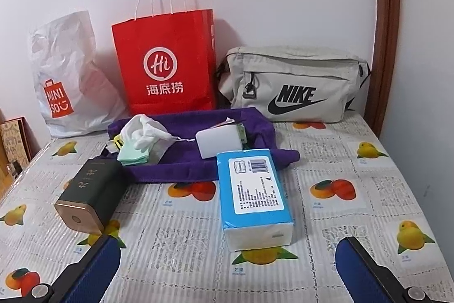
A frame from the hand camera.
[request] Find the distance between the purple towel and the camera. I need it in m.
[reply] 0.432 m
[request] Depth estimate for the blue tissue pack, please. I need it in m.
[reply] 0.307 m
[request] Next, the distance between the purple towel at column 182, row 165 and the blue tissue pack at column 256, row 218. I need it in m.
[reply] 0.179 m
